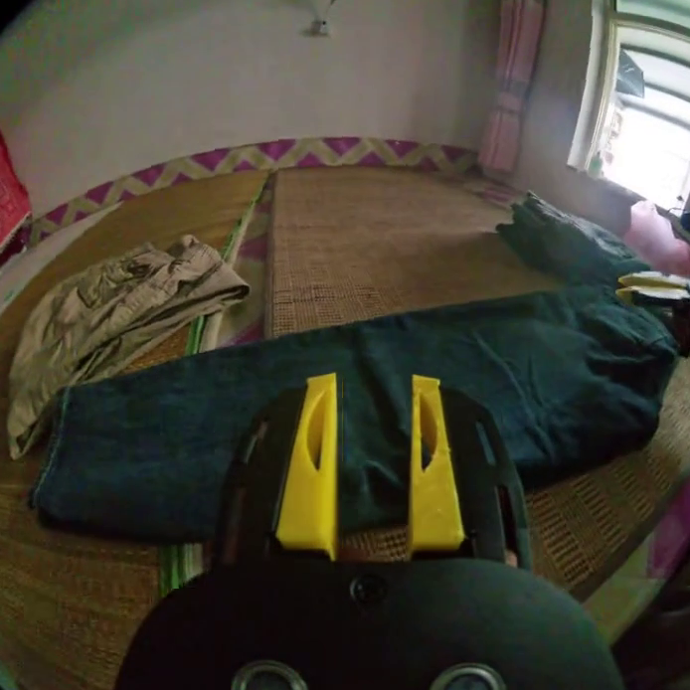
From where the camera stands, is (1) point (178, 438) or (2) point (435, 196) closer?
(1) point (178, 438)

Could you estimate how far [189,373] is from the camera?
0.312 m

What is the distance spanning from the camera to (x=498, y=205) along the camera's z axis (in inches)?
42.88

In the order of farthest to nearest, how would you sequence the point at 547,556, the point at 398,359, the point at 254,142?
the point at 254,142
the point at 398,359
the point at 547,556

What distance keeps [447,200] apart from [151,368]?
1.149 meters

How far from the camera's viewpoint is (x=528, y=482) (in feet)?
0.683

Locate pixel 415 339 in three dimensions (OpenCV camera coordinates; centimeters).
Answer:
(8.9, -0.8, 35.3)

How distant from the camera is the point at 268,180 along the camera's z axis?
1.217m

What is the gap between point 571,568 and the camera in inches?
5.58

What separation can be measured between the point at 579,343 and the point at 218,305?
573mm

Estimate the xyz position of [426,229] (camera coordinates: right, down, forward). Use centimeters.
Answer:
(21.9, -32.8, 73.6)

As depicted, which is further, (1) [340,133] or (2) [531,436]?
(1) [340,133]

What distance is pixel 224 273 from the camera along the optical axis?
0.445 m

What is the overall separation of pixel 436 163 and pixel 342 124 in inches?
26.82

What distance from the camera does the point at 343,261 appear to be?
1.813 feet

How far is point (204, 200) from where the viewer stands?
98.8cm

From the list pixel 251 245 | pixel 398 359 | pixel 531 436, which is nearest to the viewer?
pixel 531 436

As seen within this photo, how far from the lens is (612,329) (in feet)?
1.189

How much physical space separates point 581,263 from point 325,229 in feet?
2.148

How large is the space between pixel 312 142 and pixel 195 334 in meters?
1.643

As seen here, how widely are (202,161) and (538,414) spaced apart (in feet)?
6.410

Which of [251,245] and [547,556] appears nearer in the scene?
[547,556]

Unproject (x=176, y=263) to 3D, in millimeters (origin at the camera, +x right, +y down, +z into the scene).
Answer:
(-275, -135, 410)
